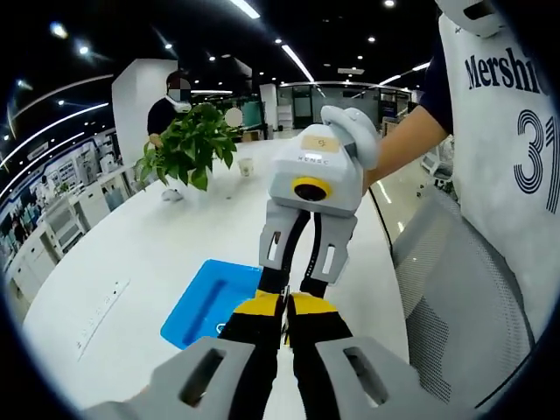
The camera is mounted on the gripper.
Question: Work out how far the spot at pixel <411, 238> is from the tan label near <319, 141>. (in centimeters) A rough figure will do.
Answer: 32 cm

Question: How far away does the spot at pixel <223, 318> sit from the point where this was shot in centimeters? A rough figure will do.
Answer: 25 cm

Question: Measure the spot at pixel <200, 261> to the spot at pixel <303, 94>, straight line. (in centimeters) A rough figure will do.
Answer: 669 cm

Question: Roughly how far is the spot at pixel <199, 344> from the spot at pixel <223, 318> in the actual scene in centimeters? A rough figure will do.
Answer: 25 cm

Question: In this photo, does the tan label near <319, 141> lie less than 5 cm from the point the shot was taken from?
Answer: nope

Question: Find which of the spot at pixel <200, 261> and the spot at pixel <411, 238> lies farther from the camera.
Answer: the spot at pixel <200, 261>

